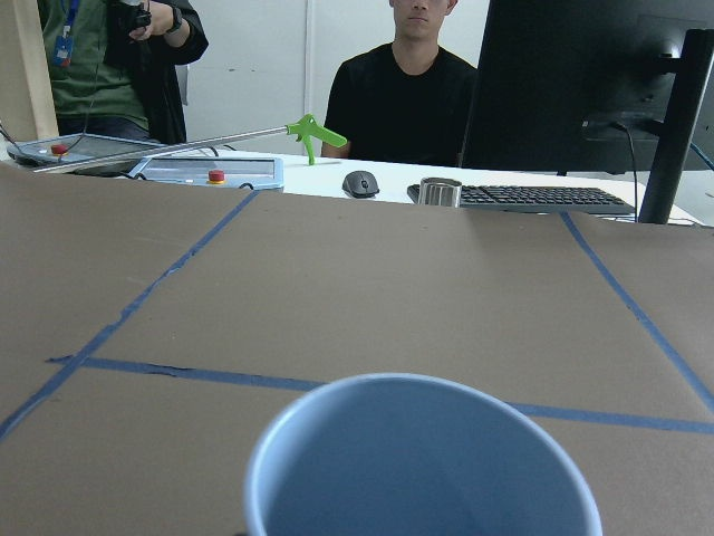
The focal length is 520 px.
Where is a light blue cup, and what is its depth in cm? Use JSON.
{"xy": [383, 455], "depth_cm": 15.9}
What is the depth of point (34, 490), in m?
0.234
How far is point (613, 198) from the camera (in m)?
1.083
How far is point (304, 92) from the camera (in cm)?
249.2
